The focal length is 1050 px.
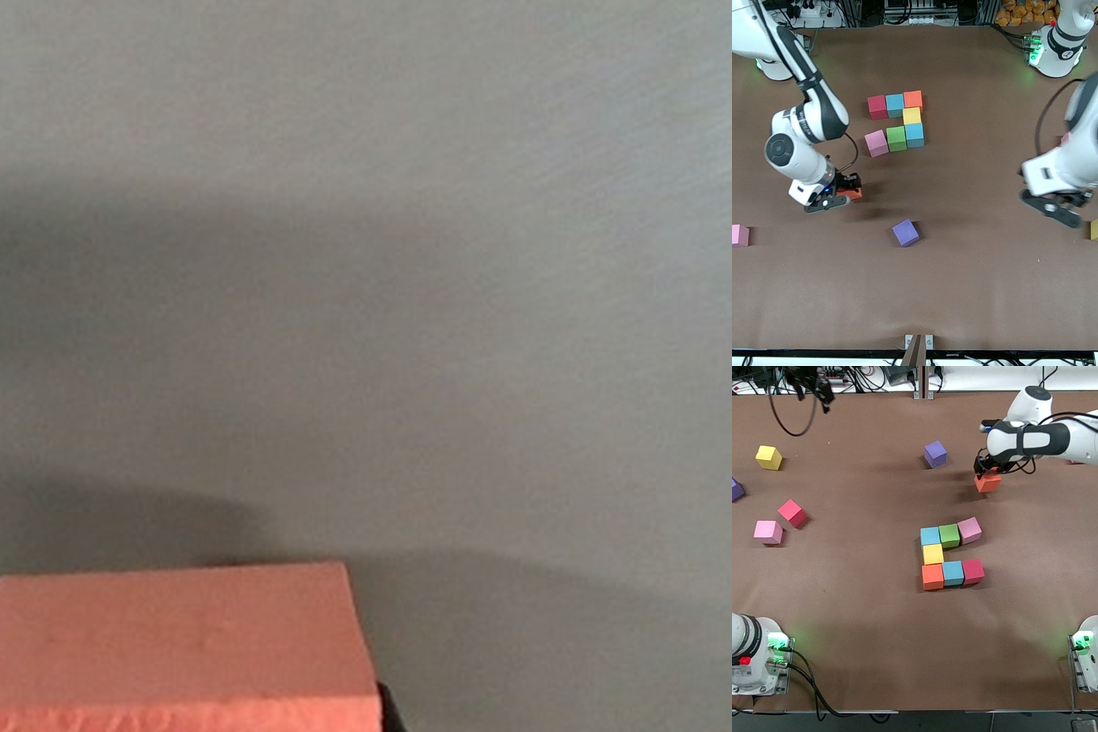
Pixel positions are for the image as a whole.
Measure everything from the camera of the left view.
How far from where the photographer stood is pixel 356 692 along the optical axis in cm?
12.0

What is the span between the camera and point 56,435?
220 millimetres

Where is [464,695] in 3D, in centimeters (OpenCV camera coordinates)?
(2.0, 6.8, 22.2)

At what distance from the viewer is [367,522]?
21.8cm

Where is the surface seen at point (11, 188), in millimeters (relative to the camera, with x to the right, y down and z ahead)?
(-75, -37, 213)

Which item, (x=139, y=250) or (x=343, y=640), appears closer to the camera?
(x=343, y=640)

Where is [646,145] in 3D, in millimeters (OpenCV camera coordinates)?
(52, -41, 203)

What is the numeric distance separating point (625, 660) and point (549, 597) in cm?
1.9

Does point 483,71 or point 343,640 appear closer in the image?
point 343,640

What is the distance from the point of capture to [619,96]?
202mm

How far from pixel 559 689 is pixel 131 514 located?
0.312ft

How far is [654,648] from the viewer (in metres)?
0.217

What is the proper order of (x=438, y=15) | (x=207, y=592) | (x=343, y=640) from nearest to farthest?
(x=343, y=640)
(x=207, y=592)
(x=438, y=15)

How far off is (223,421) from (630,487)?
0.081 m

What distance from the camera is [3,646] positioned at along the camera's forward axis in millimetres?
137

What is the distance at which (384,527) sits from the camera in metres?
0.218

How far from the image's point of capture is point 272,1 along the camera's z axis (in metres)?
0.204

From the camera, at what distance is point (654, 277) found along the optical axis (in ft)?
0.677

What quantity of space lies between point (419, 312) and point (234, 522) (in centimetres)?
5.8

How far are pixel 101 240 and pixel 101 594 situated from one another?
8.4 cm

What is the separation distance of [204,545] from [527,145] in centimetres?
10.5

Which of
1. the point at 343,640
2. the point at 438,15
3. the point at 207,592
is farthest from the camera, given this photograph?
the point at 438,15
